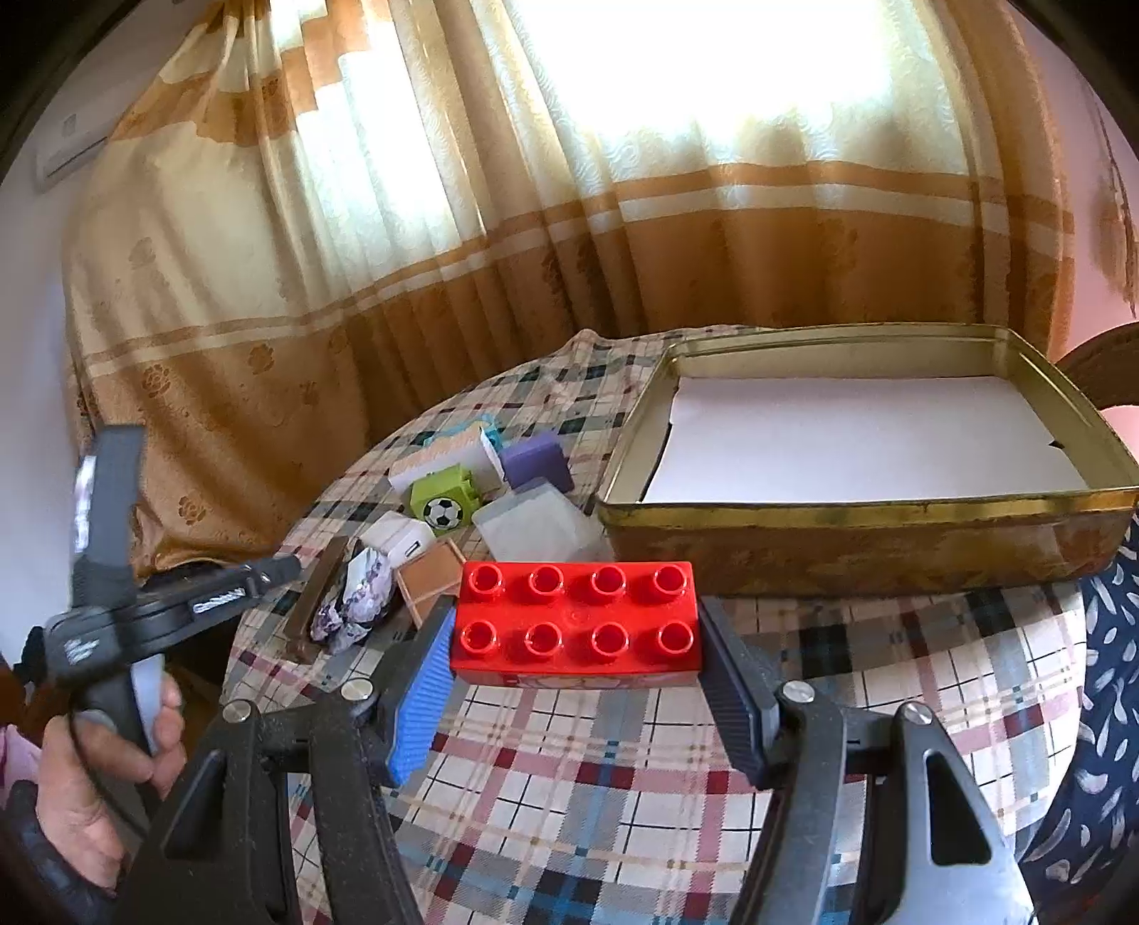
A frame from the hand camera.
[request] Starting from the centre of the picture, which direction leads toward the gold tin @ x=855, y=513, right or left?
[reply] right
[request] In the OpenGL convention, where the camera looks down the negative z axis, which object has a z value nearer to zero, the red eight-stud brick @ x=577, y=616 or the brown bar?
[reply] the red eight-stud brick
[request] Suppose the red eight-stud brick @ x=577, y=616 gets carried past the white block @ x=399, y=538 to its far side. Would it go right or left across the image?
[reply] left
[request] After a quarter turn to the right, which edge would the crumpled wrapper be closer to, the top or bottom?
[reply] top
[request] Suppose you trimmed away the left half of the picture. Would most of the brown bar remain?
[reply] no
